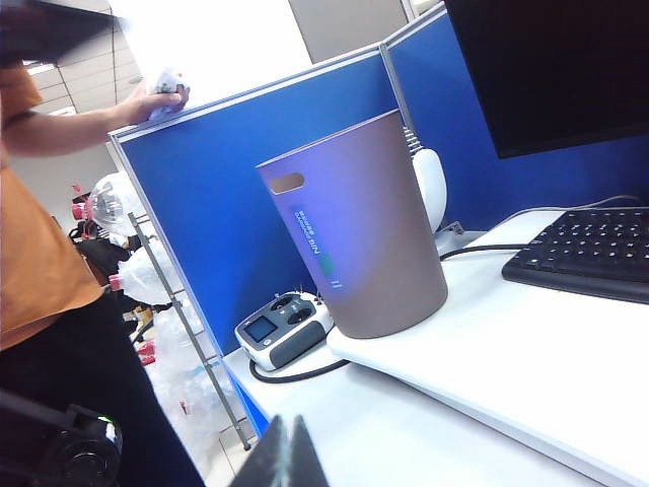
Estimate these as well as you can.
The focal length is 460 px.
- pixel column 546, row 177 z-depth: 80.1 cm
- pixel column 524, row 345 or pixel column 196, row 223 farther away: Pixel column 196, row 223
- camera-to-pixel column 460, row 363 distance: 47.2 cm
